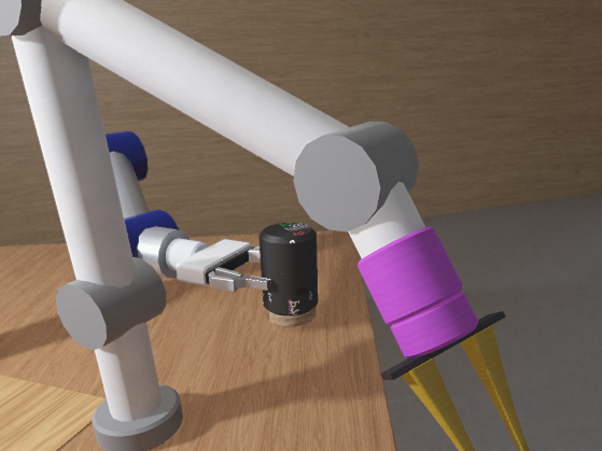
The image puts the jar located at (290,272) at a depth of 24.6 inches.
Of the spot at pixel (291,231) and the spot at pixel (485,383), the one nearer the lens is the spot at pixel (485,383).
The spot at pixel (141,395) appears at a camera distance of 25.2 inches.
A string stretched from the spot at pixel (75,296) to the jar located at (290,272) would measure 9.2 inches.
The spot at pixel (492,334) has a depth from the camera of 16.8 inches.
The range from the camera to the spot at pixel (296,300) is 25.0 inches.
The spot at pixel (75,296) is at a depth of 23.0 inches.
